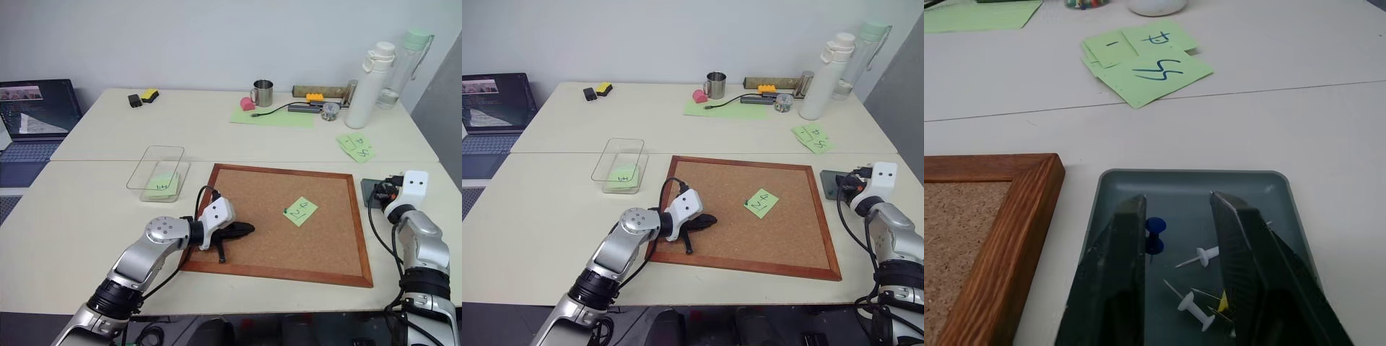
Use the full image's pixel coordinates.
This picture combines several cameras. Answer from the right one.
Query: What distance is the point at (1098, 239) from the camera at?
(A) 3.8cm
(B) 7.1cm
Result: B
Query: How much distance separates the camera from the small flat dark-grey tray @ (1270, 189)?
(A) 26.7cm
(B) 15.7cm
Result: B
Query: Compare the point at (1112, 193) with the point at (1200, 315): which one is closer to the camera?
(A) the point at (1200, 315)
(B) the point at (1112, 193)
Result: A
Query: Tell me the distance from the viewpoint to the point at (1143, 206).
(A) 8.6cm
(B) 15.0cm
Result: A
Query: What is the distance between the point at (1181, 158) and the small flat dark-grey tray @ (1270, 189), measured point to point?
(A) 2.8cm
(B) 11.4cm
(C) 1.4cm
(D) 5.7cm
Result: D
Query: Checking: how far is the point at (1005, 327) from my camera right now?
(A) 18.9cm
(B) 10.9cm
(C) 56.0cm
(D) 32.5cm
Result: B
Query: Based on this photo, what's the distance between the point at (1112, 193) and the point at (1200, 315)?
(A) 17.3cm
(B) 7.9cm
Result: B
